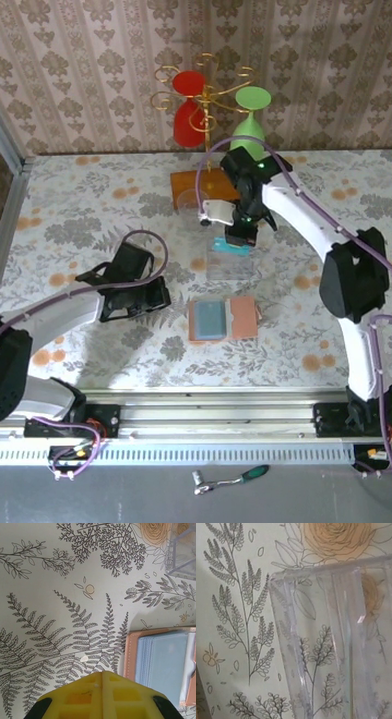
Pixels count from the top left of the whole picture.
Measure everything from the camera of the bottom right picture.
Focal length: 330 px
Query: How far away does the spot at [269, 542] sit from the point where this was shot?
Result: 197 mm.
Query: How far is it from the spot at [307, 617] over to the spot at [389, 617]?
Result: 49 mm.
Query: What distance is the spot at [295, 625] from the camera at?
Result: 201 mm.
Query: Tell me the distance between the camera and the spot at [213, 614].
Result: 209 mm.
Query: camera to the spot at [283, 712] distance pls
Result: 211 mm.
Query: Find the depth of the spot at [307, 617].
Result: 199 mm.
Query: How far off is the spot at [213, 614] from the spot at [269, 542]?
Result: 55 mm.
